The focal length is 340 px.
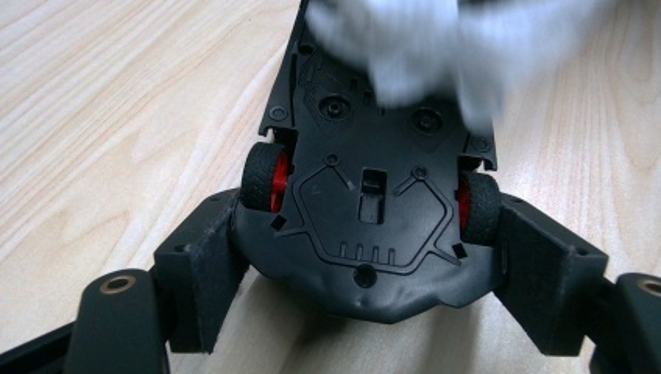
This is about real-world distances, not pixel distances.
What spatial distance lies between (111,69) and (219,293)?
14.2 centimetres

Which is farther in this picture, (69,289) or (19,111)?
(19,111)

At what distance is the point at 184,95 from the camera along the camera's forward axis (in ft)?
0.491

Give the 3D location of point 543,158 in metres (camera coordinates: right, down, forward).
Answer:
(0.083, -0.011, 0.130)

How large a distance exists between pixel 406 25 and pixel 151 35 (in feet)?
0.482

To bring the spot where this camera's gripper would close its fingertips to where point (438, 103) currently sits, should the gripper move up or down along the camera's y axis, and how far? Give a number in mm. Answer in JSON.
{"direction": "up", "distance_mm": 28}

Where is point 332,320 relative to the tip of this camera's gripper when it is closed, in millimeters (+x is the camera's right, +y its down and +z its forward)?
(-9, 34, -10)

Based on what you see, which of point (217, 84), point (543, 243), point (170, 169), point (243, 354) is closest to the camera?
point (543, 243)

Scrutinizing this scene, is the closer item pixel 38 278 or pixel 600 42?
pixel 38 278

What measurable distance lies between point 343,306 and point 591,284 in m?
0.046

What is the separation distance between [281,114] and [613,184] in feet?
0.407

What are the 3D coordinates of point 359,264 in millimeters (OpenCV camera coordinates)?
(6, 16, 71)

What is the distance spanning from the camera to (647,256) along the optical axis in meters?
0.110

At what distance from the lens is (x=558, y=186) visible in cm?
12.4

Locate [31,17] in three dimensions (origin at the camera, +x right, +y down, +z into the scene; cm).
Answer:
(-15.9, -9.0, 18.0)

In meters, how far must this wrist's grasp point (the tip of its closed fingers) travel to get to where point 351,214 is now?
0.038

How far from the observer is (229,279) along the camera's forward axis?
79mm

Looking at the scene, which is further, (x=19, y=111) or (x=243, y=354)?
(x=19, y=111)

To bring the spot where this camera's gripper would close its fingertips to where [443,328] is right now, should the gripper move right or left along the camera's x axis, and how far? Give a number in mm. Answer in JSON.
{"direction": "right", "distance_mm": 24}

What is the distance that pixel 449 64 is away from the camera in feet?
0.273

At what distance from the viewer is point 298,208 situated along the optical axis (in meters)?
0.076

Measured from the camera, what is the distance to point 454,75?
85 mm

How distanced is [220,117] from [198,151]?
0.061 ft

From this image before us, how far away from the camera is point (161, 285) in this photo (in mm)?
63

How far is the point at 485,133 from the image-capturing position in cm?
8.5

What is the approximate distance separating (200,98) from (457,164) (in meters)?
0.114

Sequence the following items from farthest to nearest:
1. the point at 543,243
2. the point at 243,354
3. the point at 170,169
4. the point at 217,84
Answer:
the point at 217,84, the point at 170,169, the point at 243,354, the point at 543,243
